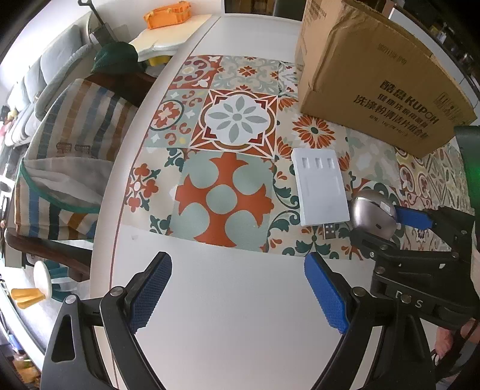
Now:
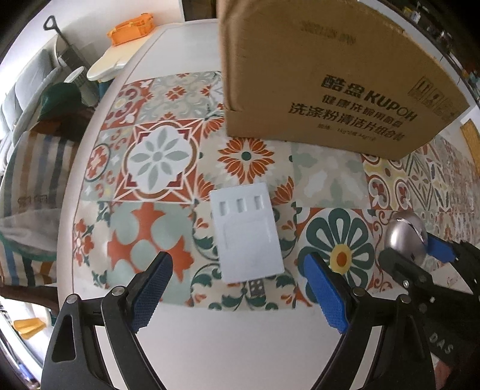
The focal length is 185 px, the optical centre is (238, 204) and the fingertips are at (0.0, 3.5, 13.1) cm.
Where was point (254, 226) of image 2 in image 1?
[328, 180]
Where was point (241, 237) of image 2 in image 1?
[319, 187]
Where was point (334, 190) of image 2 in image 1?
[377, 170]
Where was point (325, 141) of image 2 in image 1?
[371, 131]
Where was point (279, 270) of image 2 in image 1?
[346, 218]
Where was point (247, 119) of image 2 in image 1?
[322, 101]
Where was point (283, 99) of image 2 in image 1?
[352, 91]
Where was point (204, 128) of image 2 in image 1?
[279, 103]
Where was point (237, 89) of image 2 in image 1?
[325, 76]
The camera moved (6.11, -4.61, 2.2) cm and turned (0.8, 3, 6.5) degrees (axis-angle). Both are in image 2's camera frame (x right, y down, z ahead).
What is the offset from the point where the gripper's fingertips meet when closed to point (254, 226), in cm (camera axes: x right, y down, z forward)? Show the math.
Same point in image 1: (328, 180)
Lens distortion: too large to triangulate
Depth ≈ 14.0 cm
Right of the camera = (x − centre x) × depth / focal length = (254 − 238) × 14.0 / 185 = 1.2 cm
Down from the camera = (y − centre y) × depth / focal length = (226 − 204) × 14.0 / 185 = 1.7 cm
From the fingertips = (right, down, depth) − fingertips = (1.2, 1.7, 14.0) − (0.0, 3.5, 13.1) = (1.2, -1.8, 0.9) cm
Would closing now pinch that exact spot? maybe
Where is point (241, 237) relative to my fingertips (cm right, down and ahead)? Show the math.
Same point in image 1: (319, 187)
Lens distortion: too large to triangulate
Depth ≈ 13.8 cm
Right of the camera = (x − centre x) × depth / focal length = (241 − 238) × 13.8 / 185 = 0.2 cm
Down from the camera = (y − centre y) × depth / focal length = (237 − 204) × 13.8 / 185 = 2.5 cm
From the fingertips = (right, down, depth) − fingertips = (0.2, 2.5, 13.8) − (0.0, 3.5, 13.1) = (0.2, -1.0, 0.7) cm
Would closing now pinch that exact spot? maybe
